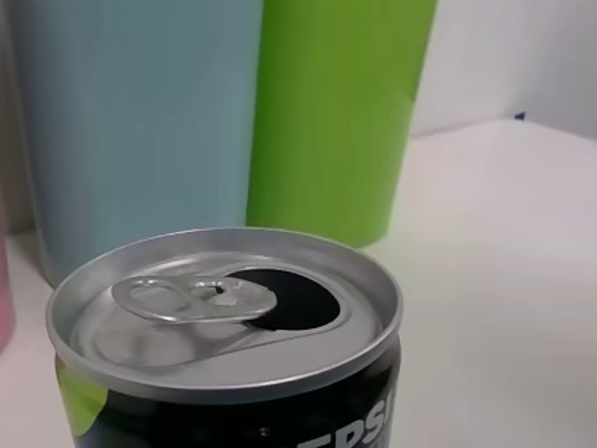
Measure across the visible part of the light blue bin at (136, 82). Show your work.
Physical size: about 13.9 cm
Edges: (21, 101), (256, 62)
Size in the image = sqrt((256 - 21)^2 + (101 - 62)^2) = 238 px
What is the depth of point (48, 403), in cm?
30.6
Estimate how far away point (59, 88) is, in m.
0.31
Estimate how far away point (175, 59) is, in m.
0.30
